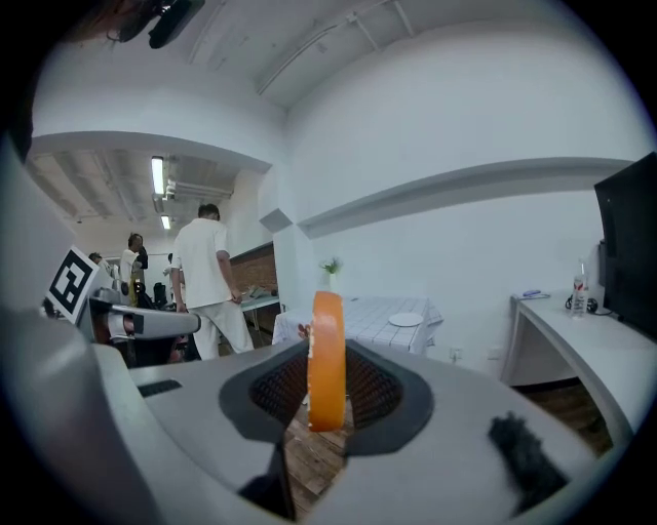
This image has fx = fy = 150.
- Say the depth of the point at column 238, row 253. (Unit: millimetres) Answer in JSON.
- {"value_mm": 2406}
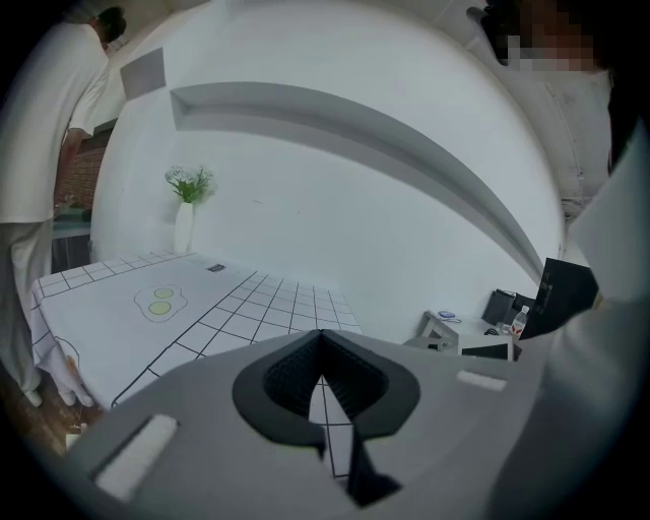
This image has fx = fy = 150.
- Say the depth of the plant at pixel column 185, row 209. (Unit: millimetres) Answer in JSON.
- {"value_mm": 450}
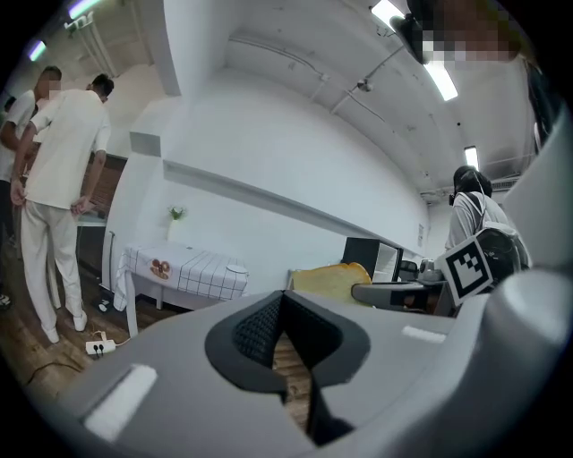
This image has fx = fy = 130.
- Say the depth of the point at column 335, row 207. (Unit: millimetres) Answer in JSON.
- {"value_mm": 1410}
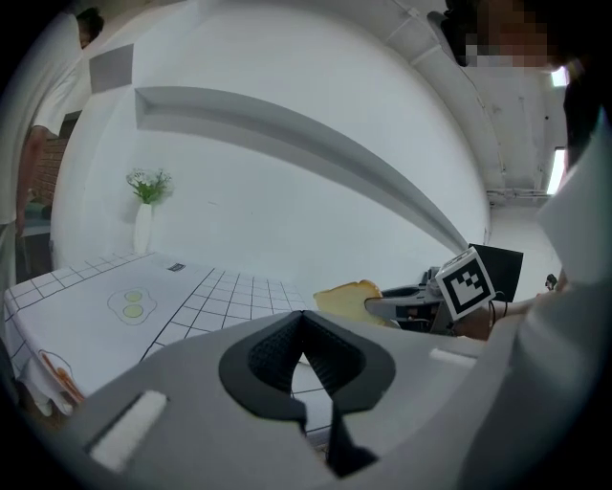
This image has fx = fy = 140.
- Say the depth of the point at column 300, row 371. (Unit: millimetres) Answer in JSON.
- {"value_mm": 221}
